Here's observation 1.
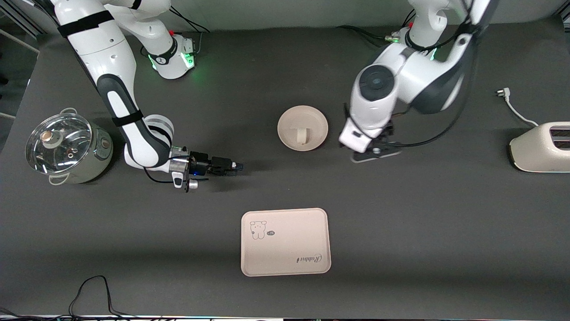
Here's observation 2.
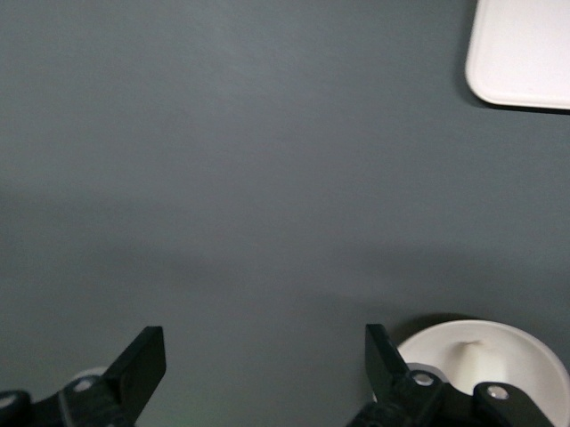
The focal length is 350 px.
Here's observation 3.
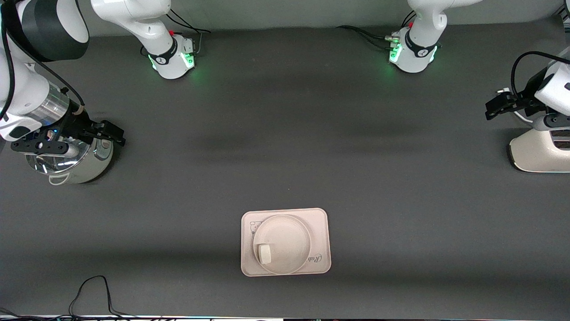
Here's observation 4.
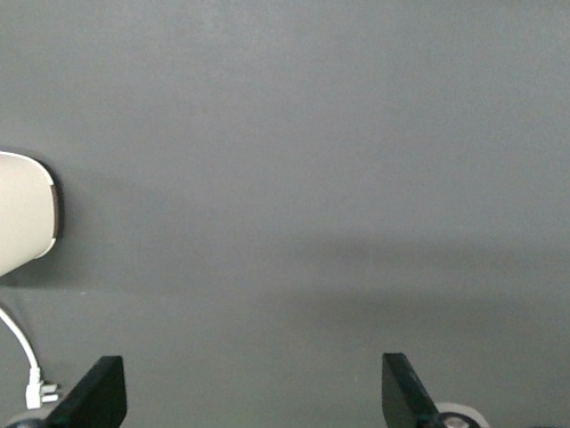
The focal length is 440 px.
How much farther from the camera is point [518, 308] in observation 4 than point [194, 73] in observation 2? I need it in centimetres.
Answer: 19.6 centimetres
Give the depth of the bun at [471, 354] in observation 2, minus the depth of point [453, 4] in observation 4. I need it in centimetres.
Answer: -11.5 centimetres
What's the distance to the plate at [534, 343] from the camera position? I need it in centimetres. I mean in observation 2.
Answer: 35.8 centimetres
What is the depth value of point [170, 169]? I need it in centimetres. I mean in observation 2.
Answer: 40.7 centimetres
